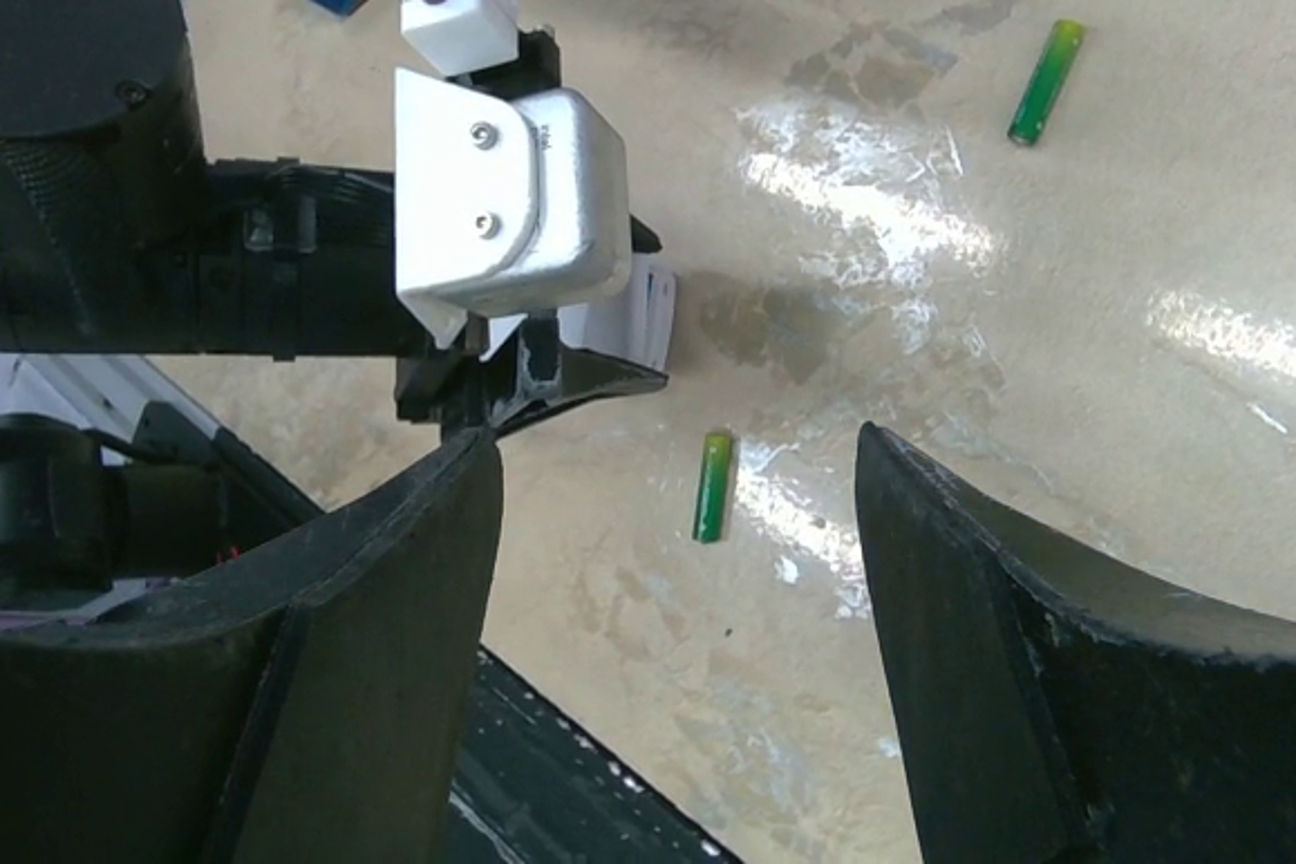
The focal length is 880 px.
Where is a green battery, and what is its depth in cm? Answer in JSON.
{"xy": [1064, 41], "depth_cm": 30.1}
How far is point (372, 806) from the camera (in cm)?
8.9
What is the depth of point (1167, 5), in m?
0.293
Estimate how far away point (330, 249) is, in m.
0.237
